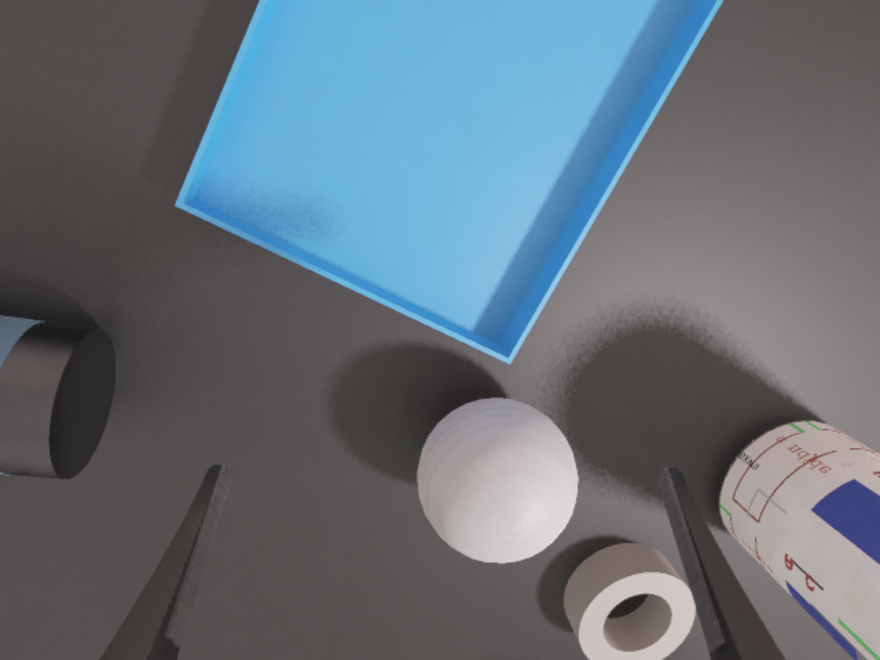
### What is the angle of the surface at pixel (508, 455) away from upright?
42°

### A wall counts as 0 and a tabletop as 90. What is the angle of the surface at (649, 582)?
90°

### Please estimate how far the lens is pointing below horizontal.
70°

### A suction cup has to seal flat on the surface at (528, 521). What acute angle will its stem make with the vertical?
9°

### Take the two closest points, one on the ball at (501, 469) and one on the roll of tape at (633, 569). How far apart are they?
5.5 cm

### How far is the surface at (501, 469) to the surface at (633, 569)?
10.8 cm

